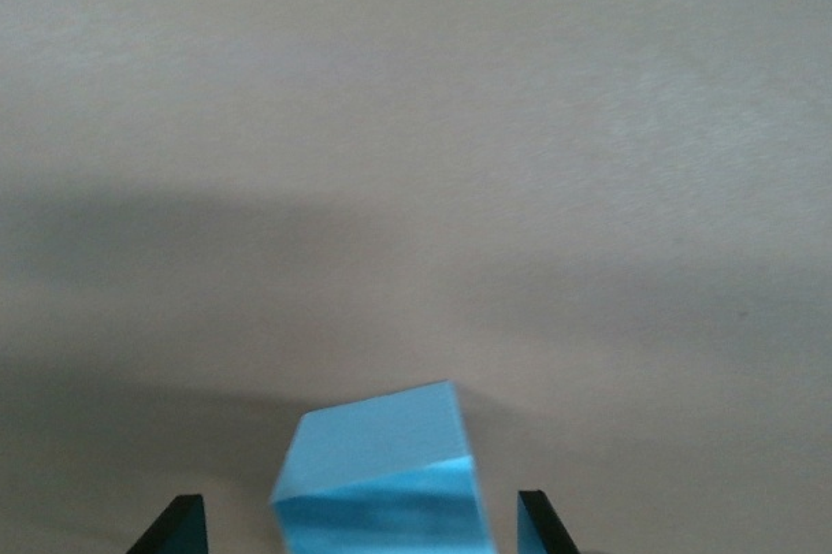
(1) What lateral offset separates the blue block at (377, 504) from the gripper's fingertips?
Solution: 0.5 cm right
